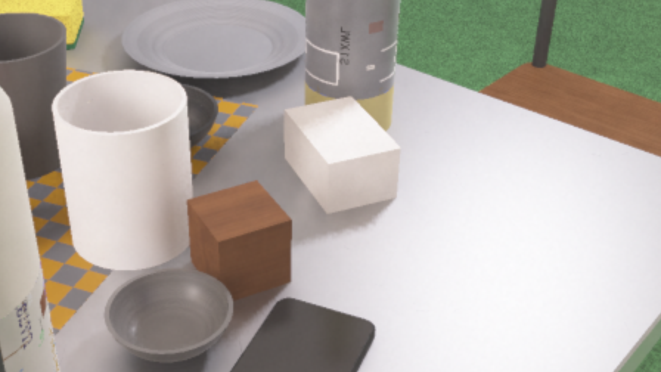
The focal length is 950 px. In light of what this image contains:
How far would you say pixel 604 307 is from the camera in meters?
0.64

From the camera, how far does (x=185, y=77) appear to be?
0.90 metres

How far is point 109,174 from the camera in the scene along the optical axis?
61.0 cm

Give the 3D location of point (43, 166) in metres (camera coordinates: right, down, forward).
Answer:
(-0.228, -0.016, 0.743)

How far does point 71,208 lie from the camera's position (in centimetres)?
64.7

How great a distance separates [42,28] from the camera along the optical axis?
2.446 feet

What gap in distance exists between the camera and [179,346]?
58.8 centimetres

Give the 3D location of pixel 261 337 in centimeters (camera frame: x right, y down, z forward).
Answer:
(-4.3, 9.4, 59.2)

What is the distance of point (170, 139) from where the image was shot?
61.8cm

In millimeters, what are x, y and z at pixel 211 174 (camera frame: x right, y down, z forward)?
(-95, -9, 757)

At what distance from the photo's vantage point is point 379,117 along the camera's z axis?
0.80m

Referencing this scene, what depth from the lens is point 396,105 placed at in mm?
858
